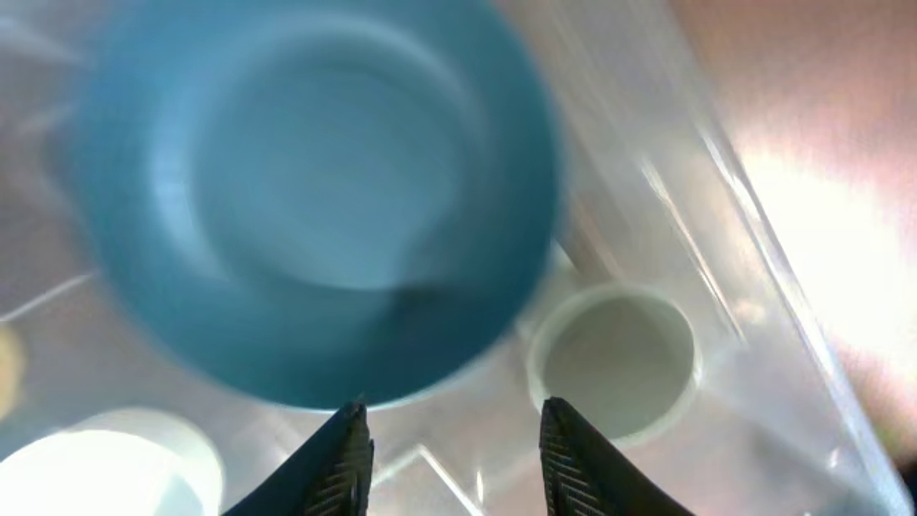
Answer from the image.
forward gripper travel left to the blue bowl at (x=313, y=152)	16.7 centimeters
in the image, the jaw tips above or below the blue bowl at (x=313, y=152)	below
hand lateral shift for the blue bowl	7.5 centimeters left
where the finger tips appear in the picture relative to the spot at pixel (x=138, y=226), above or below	below
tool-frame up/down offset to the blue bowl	1.7 centimeters up
